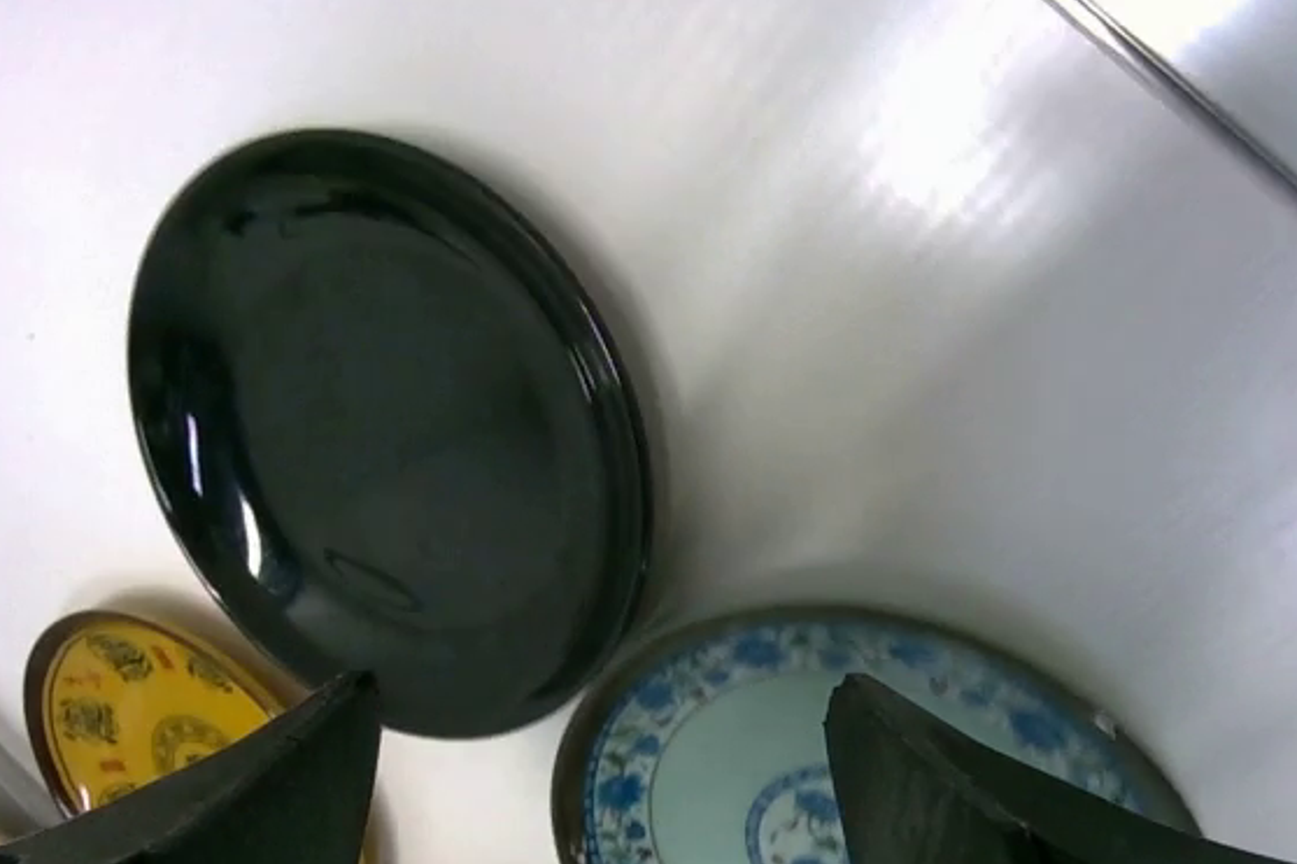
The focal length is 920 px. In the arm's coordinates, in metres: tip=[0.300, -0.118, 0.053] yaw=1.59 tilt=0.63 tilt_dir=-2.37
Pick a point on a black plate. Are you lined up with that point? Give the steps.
Black plate: pixel (383, 418)
Going straight down, the gripper lands at: (740, 544)
Error right in the picture ≈ -0.094 m
Error up in the picture ≈ 0.020 m
Picture right, in the arm's axes = (cos(yaw), sin(yaw)) = (cos(1.59), sin(1.59)) = (-0.019, 1.000)
Picture up, in the arm's axes = (-sin(yaw), cos(yaw)) = (-1.000, -0.019)
Move = error right * picture right + error up * picture up = -0.094 * (-0.019, 1.000) + 0.020 * (-1.000, -0.019) = (-0.018, -0.094) m
Goal = tip + move = (0.300, -0.118) + (-0.018, -0.094) = (0.282, -0.212) m
Length of the move = sqrt((-0.018)^2 + (-0.094)^2) = 0.096 m
Lined up (within 0.02 m)? 0.096 >= 0.02, so no
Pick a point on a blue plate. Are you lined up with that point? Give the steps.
Blue plate: pixel (790, 830)
Going straight down, the gripper lands at: (740, 544)
Error right in the picture ≈ 0.018 m
Error up in the picture ≈ -0.074 m
Picture right, in the arm's axes = (cos(yaw), sin(yaw)) = (cos(1.59), sin(1.59)) = (-0.019, 1.000)
Picture up, in the arm's axes = (-sin(yaw), cos(yaw)) = (-1.000, -0.019)
Move = error right * picture right + error up * picture up = 0.018 * (-0.019, 1.000) + (-0.074) * (-1.000, -0.019) = (0.074, 0.019) m
Goal = tip + move = (0.300, -0.118) + (0.074, 0.019) = (0.374, -0.099) m
Length of the move = sqrt(0.074^2 + 0.019^2) = 0.076 m
Lined up (within 0.02 m)? 0.076 >= 0.02, so no
